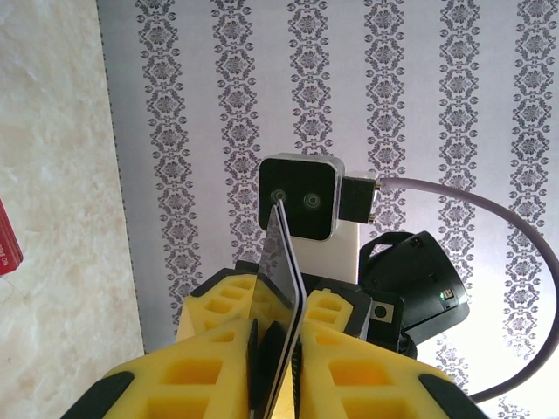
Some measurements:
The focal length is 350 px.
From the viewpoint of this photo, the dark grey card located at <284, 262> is 8 centimeters away.
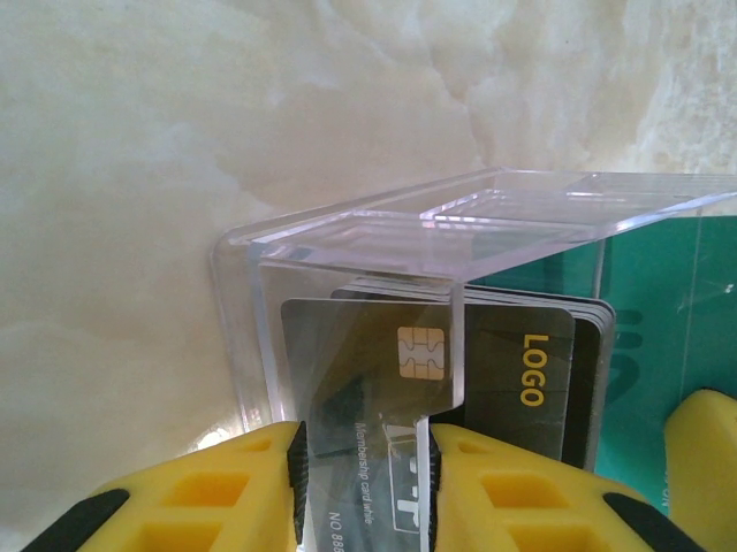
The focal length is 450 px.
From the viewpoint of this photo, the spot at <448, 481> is 7 centimeters away.
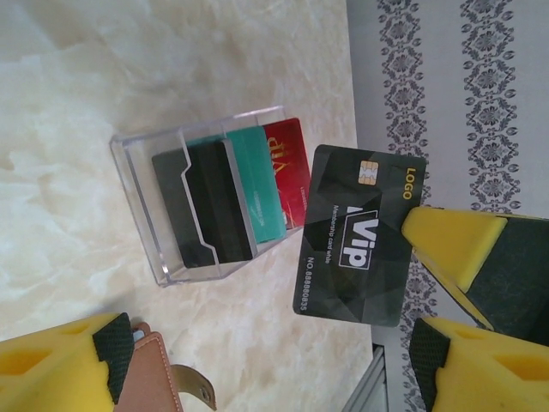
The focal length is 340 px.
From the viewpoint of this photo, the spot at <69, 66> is 19 centimeters away.
